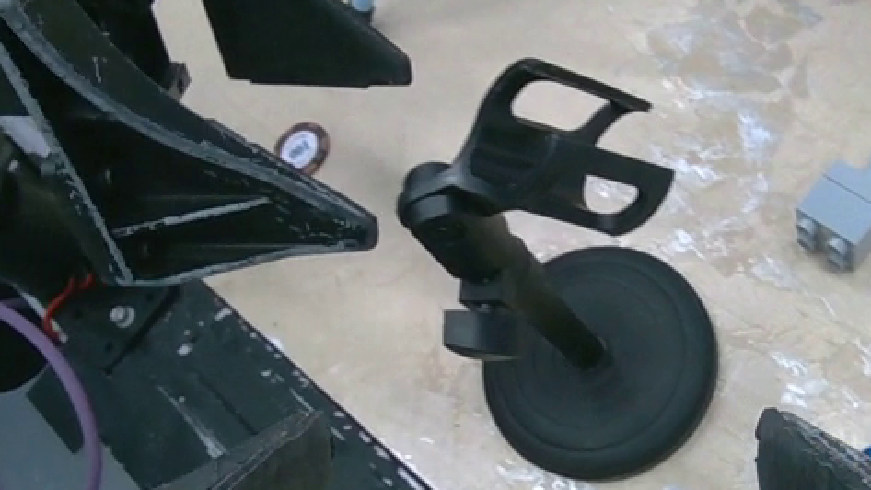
Query: Subtracting the camera distance of the small round token seen at 304,142 from that of the grey baseplate seen at 847,207, is the result positive or negative?
Result: Negative.
Query: With only the camera's flash as light, would the small round token seen at 304,142 receive more flash light than the grey baseplate seen at 847,207?
Result: No.
Query: Suppose a toy car drives from the small round token seen at 304,142 straight to the photo's right side. Does it have to cross the middle of the photo?
Result: Yes.
Query: Want the small round token seen at 304,142 farther from the image centre? Push it from which side, left or right?
Result: Right.
